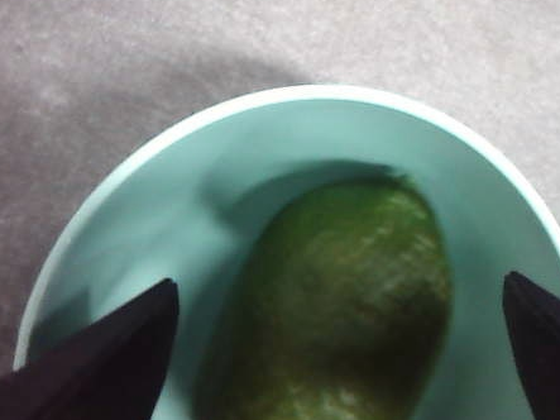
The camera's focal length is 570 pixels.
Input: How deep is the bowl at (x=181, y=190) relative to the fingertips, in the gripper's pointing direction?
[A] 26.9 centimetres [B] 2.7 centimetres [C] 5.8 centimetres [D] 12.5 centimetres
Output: [B] 2.7 centimetres
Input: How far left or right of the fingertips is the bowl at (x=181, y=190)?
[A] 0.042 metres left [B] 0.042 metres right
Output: [A] 0.042 metres left
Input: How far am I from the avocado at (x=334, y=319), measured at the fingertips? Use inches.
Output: 0.3 inches
